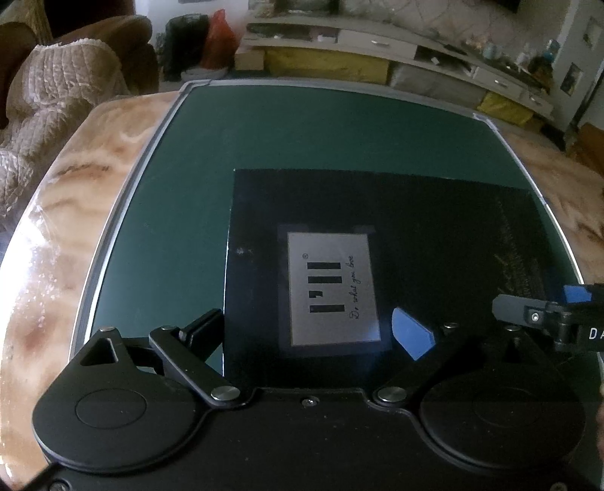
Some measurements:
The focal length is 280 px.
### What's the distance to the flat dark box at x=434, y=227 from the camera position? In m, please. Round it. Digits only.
0.16

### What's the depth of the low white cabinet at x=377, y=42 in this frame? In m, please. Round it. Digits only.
1.22

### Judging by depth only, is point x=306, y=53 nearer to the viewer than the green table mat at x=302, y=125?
No.

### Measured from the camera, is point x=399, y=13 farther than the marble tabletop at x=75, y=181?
Yes.

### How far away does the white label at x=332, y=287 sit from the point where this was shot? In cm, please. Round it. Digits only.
14

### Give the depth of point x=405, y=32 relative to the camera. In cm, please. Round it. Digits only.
127

